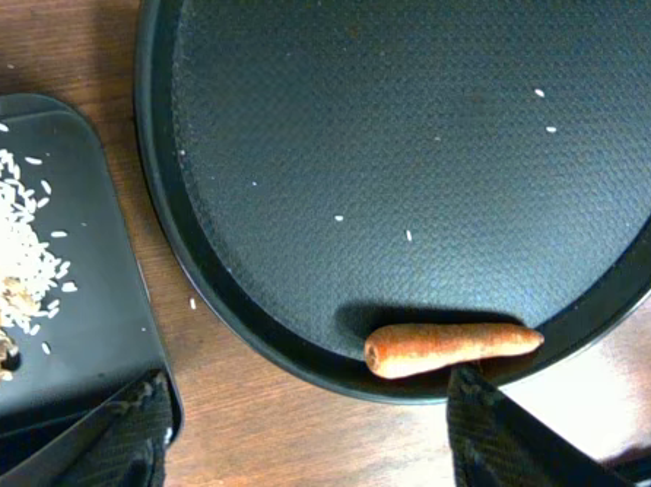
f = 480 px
Prompt: distance from camera to the small black tray at (101,334)?
Response: Around 10.3 inches

Prompt: How far is the small black tray at (101,334) laterally from where the fingertips are?
Response: Left: 4.6 inches

